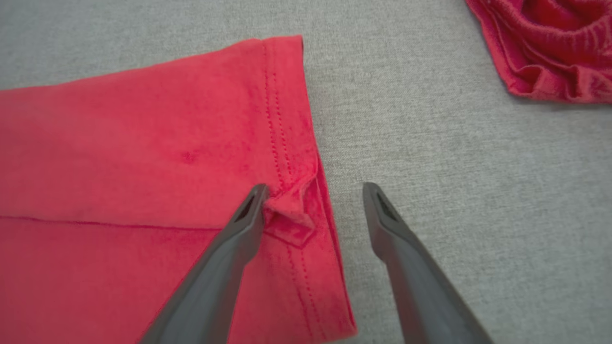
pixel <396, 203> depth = 11.1 centimeters
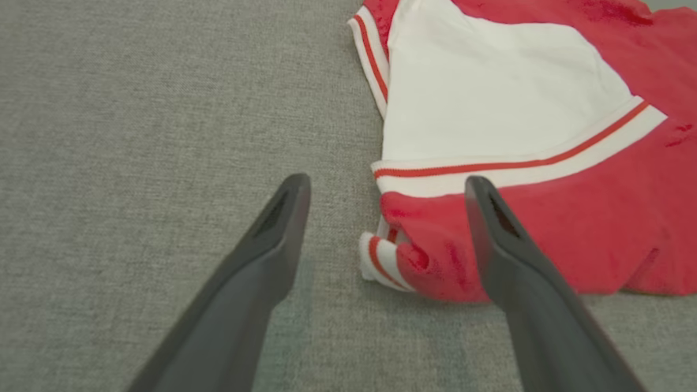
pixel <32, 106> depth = 15.9 centimeters
